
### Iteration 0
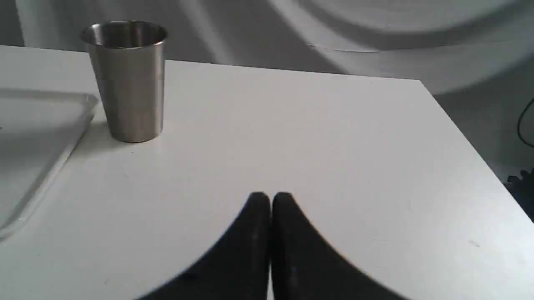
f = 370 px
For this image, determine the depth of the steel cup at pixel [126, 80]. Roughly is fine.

15 inches

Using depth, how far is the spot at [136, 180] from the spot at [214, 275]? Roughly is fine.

13 inches

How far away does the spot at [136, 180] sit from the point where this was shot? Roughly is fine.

15 inches

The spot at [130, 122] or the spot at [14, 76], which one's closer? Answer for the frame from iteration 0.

the spot at [130, 122]

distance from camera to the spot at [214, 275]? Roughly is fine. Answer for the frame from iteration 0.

3 inches


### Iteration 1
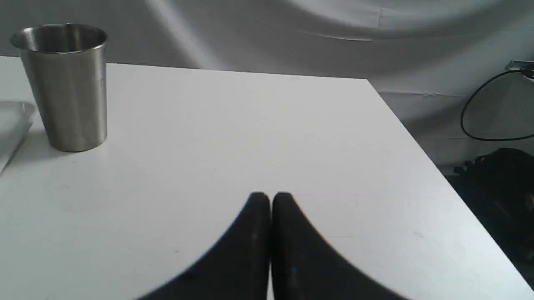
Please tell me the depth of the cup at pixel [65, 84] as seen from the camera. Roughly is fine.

15 inches

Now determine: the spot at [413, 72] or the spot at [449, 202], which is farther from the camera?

the spot at [413, 72]

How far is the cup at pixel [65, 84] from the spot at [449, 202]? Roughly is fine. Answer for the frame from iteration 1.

17 inches

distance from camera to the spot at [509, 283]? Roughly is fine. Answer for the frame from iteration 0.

13 inches

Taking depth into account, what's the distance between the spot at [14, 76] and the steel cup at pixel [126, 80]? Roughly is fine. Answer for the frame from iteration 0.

10 inches

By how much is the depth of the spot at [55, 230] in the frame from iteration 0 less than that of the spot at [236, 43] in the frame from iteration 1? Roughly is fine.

25 inches

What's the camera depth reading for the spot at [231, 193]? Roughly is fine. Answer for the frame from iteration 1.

16 inches

